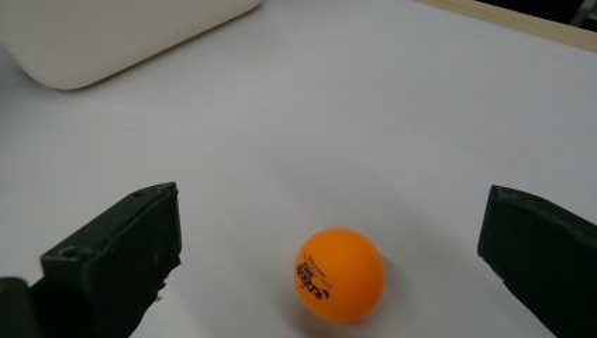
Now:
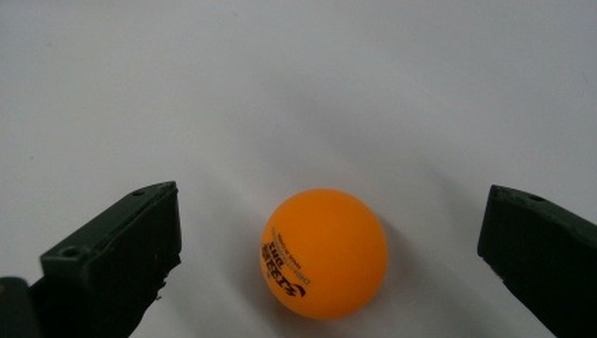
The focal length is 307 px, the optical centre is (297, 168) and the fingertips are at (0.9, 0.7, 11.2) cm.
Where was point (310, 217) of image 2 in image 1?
[331, 244]
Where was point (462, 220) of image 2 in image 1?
[444, 253]
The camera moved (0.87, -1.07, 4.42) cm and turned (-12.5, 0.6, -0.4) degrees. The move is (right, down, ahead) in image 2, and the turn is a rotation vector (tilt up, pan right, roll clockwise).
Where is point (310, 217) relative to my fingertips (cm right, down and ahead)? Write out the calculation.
Match in image 1: (331, 244)
Lens distortion: small
Without the rotation = (331, 244) rotated by (12.5, -0.6, 0.4) degrees = (327, 176)
Parallax in y = 176 - 217 = -41 px
Pixels from centre = 176 - 168 = 8 px
Depth = (focal length * move down - pixels from centre * move ahead) / parallax = (307 * (-1.07) - 8 * 4.42) / (-41) = (-328.49 - 35.36) / (-41) = -363.85 / (-41) = 8.9 cm
Right of the camera = (x - centre x) * depth / focal length = (310 - 297) * 8.9 / 307 = 0.4 cm
Down from the camera = (y - centre y) * depth / focal length = (217 - 168) * 8.9 / 307 = 1.4 cm
Offset = (right, down, depth) - fingertips = (0.4, 1.4, 8.9) - (0.9, 0.7, 11.2) = (-0.5, 0.7, -2.3) cm
If I closed now, would that point be between the fingertips? yes
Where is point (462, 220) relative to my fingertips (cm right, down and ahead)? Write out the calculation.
Match in image 1: (444, 253)
Lens distortion: small
Without the rotation = (444, 253) rotated by (12.5, -0.6, 0.4) degrees = (435, 185)
Parallax in y = 185 - 220 = -35 px
Pixels from centre = 185 - 168 = 17 px
Depth = (focal length * move down - pixels from centre * move ahead) / parallax = (307 * (-1.07) - 17 * 4.42) / (-35) = (-328.49 - 75.14) / (-35) = -403.63 / (-35) = 11.5 cm
Right of the camera = (x - centre x) * depth / focal length = (462 - 297) * 11.5 / 307 = 6.2 cm
Down from the camera = (y - centre y) * depth / focal length = (220 - 168) * 11.5 / 307 = 1.9 cm
Offset = (right, down, depth) - fingertips = (6.2, 1.9, 11.5) - (0.9, 0.7, 11.2) = (5.3, 1.2, 0.3) cm
If I closed now, would that point be between the fingertips? no
